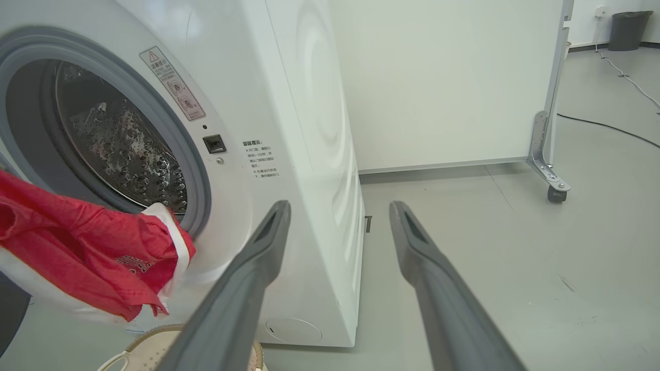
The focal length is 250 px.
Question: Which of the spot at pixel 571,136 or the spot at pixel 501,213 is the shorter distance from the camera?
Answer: spot at pixel 501,213

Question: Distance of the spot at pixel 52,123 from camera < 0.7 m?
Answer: Yes

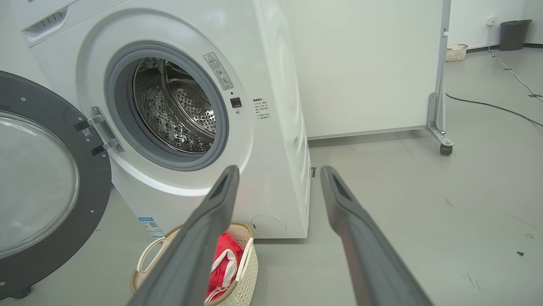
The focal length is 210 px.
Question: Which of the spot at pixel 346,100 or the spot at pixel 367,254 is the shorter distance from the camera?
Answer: spot at pixel 367,254

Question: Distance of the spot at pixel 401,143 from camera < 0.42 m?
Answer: No

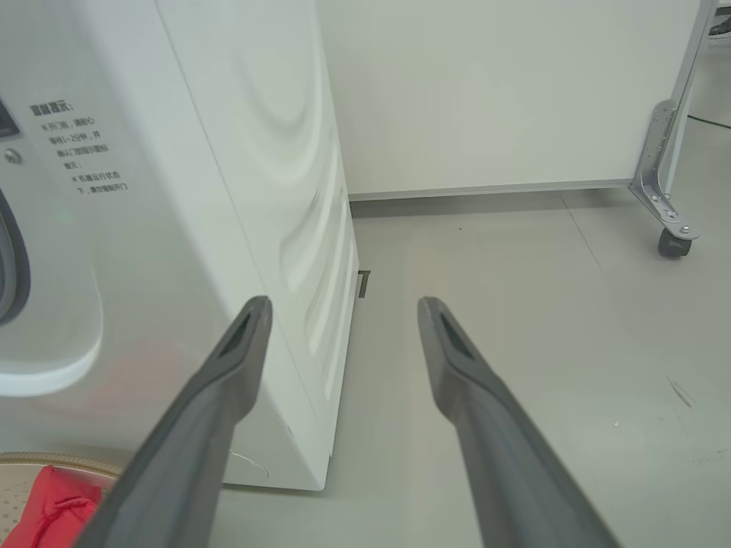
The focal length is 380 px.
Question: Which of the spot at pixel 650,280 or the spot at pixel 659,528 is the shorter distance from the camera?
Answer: spot at pixel 659,528

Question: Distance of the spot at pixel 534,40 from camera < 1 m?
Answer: Yes

